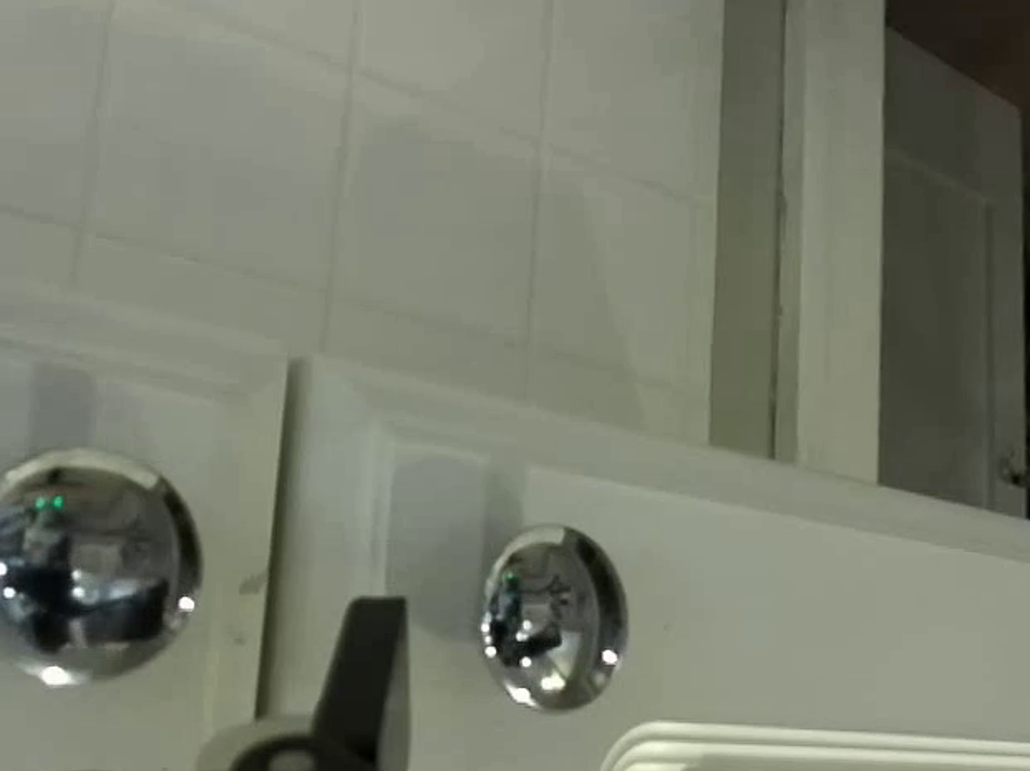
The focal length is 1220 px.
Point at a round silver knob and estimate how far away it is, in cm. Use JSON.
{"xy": [80, 547], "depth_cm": 15.9}
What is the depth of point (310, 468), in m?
0.202
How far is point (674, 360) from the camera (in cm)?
67.8
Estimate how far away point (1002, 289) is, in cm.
264.9
